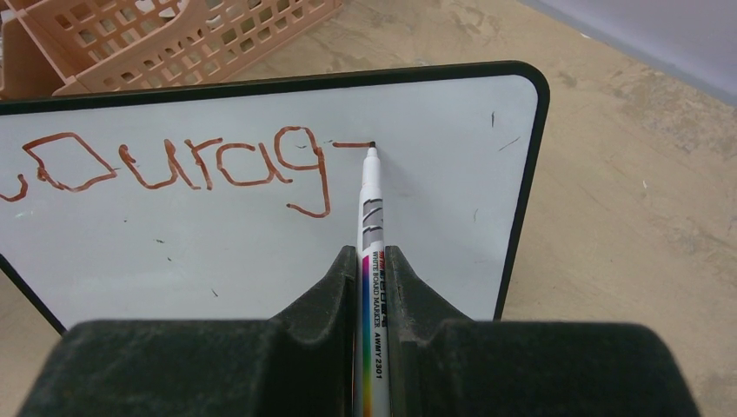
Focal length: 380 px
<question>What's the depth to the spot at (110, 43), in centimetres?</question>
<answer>Roughly 36.8cm</answer>
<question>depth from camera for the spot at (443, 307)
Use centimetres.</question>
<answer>Roughly 8.6cm</answer>
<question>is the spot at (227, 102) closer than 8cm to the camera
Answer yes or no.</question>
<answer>No</answer>
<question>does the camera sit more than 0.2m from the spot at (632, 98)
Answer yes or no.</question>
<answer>Yes</answer>
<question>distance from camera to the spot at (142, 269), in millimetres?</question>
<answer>Roughly 220mm</answer>
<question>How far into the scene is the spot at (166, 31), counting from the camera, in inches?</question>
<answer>Roughly 11.8in</answer>
